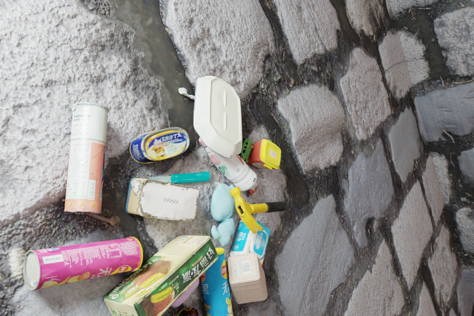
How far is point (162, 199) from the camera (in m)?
0.903
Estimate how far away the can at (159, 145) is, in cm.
95.3
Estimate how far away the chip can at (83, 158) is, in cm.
79.7
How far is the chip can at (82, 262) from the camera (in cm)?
77.1
